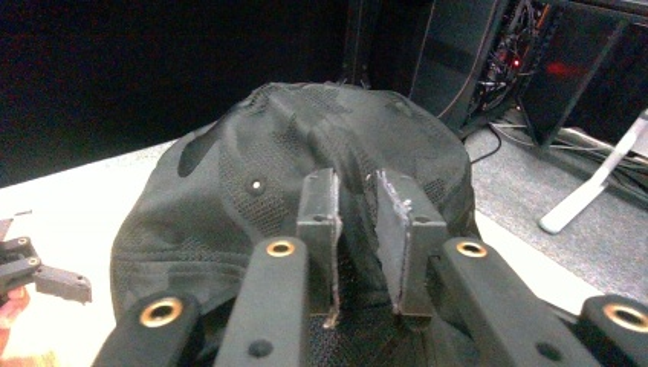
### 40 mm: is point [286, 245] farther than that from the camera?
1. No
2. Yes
2

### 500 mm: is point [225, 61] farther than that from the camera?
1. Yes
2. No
1

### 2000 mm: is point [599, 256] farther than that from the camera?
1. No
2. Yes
1

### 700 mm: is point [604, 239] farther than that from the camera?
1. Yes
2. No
1

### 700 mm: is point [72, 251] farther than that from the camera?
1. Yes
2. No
2

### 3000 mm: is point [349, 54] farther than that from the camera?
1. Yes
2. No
2

